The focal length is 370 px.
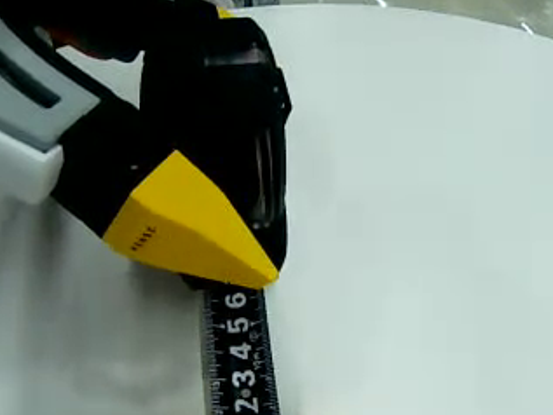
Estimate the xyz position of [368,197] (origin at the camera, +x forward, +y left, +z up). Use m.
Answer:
(0.178, -0.045, 0.005)

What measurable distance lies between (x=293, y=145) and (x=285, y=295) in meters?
0.085

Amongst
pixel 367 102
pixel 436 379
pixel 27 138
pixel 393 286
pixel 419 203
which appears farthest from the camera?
pixel 367 102

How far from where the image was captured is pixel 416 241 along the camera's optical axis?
165 mm

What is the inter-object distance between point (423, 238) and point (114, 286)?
14.4 cm

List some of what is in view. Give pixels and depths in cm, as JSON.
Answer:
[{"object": "blade", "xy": [243, 354], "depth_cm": 11.9}]

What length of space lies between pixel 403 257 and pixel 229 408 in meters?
0.101

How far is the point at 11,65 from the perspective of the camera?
74 mm

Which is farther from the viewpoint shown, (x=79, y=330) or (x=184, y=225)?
(x=79, y=330)

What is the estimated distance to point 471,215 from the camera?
175mm

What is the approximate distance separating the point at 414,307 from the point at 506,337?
50mm

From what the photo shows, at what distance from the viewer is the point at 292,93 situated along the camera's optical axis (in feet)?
0.735

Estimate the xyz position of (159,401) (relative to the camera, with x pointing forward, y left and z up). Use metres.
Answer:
(0.123, 0.045, -0.074)

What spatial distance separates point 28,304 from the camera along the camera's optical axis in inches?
5.64

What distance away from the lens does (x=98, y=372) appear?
128mm

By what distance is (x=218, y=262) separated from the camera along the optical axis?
0.098m

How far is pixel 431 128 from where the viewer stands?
0.210 metres

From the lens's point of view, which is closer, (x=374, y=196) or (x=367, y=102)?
(x=374, y=196)
